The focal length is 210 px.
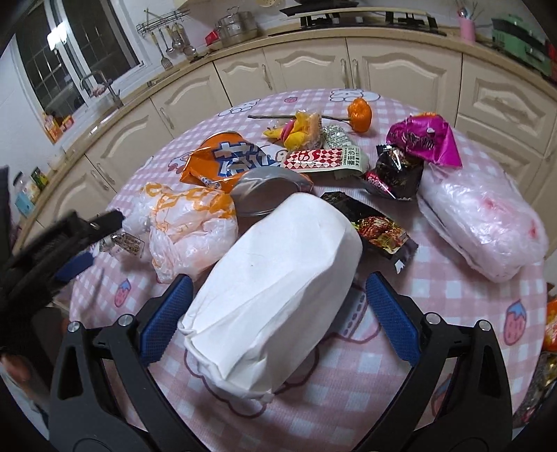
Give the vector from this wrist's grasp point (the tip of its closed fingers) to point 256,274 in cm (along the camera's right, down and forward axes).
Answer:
(-1.1, -1.2, -4.3)

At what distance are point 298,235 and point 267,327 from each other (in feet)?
0.14

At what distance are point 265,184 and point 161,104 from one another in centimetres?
108.8

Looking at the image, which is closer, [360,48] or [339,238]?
[339,238]

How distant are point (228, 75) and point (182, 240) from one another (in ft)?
3.94

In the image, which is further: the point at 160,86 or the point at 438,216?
the point at 160,86

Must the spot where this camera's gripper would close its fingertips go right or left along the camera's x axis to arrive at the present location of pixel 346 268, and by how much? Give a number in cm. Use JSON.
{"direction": "right", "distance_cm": 3.0}

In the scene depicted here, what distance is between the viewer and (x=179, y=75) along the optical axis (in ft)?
2.86

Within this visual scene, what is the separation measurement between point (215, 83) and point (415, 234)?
4.253ft

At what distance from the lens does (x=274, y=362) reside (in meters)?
0.07

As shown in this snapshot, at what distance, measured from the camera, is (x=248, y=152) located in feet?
0.60

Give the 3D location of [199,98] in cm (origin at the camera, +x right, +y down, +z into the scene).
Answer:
(-45.2, -65.0, 102.3)

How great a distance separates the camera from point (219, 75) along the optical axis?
1.04 meters

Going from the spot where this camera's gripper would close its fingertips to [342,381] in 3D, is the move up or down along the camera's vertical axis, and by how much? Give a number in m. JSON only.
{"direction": "down", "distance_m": 0.053}

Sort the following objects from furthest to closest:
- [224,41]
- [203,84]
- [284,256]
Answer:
1. [224,41]
2. [203,84]
3. [284,256]

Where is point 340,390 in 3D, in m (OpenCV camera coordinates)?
(0.033, 0.094, 0.082)

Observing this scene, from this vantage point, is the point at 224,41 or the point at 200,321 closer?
the point at 200,321

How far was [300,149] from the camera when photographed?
19.4cm

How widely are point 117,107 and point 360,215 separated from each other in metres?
1.57

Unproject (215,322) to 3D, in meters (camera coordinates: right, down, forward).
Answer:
(-0.024, 0.041, 0.072)

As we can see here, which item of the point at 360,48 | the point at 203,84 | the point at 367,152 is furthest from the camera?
the point at 203,84

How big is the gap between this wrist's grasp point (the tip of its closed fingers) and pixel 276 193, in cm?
5.3

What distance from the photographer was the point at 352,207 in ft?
0.44

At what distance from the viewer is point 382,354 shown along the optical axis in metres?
0.09

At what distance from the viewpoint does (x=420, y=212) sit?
0.441 ft

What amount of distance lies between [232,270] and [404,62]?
765 millimetres

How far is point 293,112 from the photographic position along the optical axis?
0.916 ft
